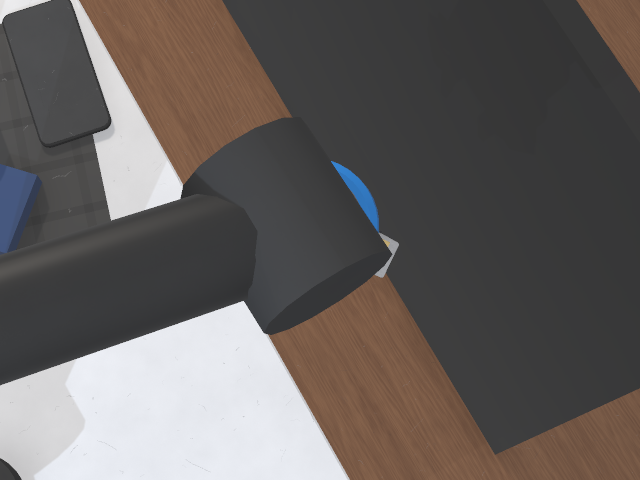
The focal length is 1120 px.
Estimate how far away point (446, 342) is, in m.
1.609
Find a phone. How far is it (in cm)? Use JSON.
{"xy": [56, 72], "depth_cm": 111.9}
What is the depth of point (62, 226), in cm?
108.6
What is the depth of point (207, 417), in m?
1.041
